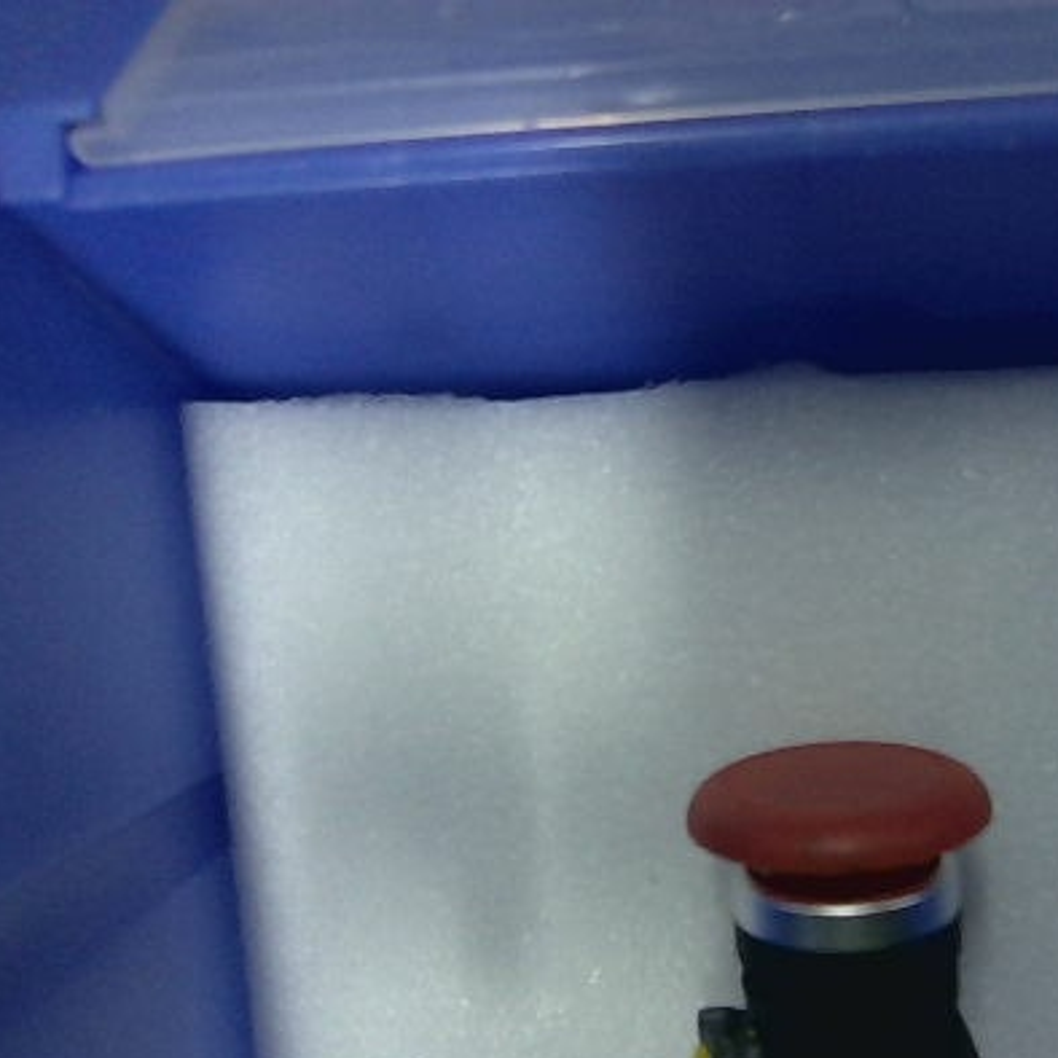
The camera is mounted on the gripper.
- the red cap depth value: 145 mm.
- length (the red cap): 37 mm.
